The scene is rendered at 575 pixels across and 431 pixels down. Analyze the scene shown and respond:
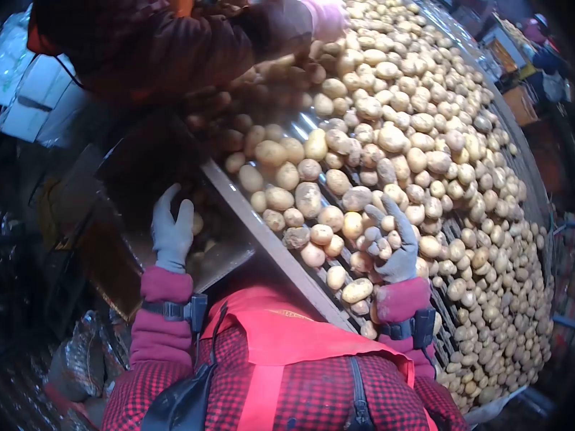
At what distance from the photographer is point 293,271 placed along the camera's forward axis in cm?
37.6

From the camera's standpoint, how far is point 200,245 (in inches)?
25.67

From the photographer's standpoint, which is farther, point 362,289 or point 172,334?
point 362,289

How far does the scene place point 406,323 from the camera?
31.1cm

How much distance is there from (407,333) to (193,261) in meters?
0.60

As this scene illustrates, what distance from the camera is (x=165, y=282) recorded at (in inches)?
11.85

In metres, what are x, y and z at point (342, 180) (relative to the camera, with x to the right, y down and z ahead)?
(0.103, -0.066, 0.405)

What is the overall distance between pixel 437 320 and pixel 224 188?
573mm

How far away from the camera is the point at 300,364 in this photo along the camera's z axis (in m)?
0.17

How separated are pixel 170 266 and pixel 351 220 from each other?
32.7 centimetres

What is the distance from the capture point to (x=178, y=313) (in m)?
0.31

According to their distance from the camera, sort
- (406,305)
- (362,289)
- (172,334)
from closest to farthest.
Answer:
(172,334)
(406,305)
(362,289)

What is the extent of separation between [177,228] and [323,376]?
1.022ft

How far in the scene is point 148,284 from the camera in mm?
294

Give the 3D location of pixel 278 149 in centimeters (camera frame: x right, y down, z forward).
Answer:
(-1.5, -11.5, 37.7)

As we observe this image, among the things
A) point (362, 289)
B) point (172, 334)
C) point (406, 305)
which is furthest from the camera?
point (362, 289)

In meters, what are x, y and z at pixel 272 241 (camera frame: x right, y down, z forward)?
(-0.025, 0.044, 0.378)

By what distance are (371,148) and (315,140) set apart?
0.11 metres

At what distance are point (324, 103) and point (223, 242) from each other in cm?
43.3

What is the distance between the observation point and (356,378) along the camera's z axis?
0.15 meters

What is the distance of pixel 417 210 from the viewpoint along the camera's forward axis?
39.7 centimetres

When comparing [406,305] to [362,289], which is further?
[362,289]
